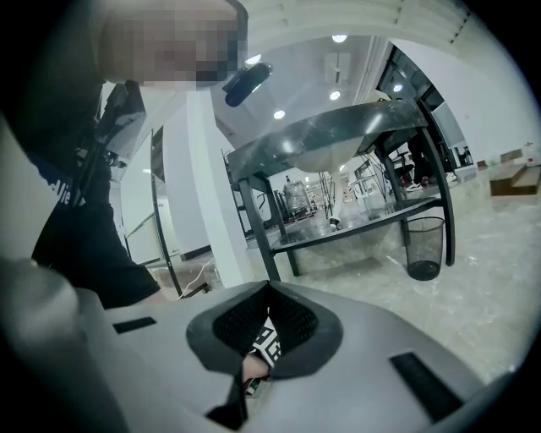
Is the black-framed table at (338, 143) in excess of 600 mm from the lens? no
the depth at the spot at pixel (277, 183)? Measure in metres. 5.437 m
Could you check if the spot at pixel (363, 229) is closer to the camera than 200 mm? no
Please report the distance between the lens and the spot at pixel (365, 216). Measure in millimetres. 598 mm
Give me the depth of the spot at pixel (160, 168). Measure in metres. 2.263 m
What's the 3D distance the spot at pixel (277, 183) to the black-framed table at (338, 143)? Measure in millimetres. 5150 mm
